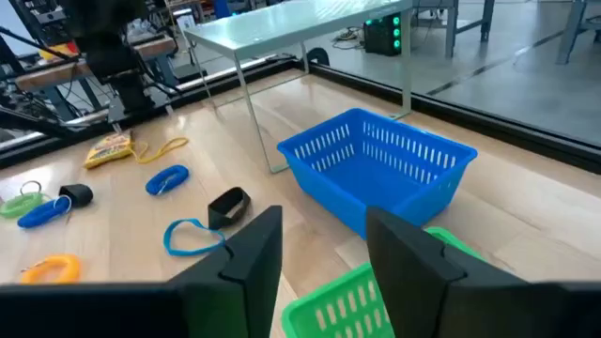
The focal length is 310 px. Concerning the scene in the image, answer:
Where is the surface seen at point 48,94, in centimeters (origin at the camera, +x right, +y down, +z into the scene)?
(-131.6, -38.4, 158.7)

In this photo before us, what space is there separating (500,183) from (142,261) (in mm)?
357

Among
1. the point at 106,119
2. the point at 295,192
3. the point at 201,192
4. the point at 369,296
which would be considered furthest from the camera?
the point at 106,119

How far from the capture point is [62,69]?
156.7cm

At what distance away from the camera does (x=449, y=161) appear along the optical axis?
0.271 meters

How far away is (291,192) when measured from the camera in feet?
1.126

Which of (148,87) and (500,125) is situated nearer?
(500,125)

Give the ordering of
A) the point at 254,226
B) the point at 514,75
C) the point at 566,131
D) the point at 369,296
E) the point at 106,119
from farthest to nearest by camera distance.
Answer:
the point at 514,75 > the point at 566,131 > the point at 106,119 > the point at 369,296 > the point at 254,226

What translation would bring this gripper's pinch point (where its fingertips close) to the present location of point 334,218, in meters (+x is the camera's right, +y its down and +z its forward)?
(0.024, 0.031, 0.188)

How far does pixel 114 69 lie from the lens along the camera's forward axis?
22.55 inches

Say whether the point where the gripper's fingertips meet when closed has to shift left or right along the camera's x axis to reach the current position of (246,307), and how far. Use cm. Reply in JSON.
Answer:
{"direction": "left", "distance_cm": 2.1}

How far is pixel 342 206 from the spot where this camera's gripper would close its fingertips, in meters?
0.155

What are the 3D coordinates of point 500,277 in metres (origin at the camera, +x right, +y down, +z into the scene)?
(0.040, 0.022, 0.061)

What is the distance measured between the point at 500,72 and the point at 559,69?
0.395 m

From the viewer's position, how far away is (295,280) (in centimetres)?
24.7

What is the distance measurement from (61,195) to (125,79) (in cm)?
29.0

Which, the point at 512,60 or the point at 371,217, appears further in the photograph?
the point at 512,60

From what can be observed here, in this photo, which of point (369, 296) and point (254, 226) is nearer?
point (254, 226)

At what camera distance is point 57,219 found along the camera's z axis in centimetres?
38.9

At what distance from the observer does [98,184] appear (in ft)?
1.464

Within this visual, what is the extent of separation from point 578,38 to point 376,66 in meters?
1.732

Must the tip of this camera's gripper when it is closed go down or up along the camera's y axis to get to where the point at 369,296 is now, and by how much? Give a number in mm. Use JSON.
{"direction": "down", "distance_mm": 59}

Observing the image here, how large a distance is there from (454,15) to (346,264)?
3392mm

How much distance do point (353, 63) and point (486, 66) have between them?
1.324 m

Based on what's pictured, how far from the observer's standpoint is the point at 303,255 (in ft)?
0.873

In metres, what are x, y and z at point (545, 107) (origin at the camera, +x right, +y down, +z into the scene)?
(1.603, -0.392, 1.971)

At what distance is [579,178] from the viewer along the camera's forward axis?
0.913 feet
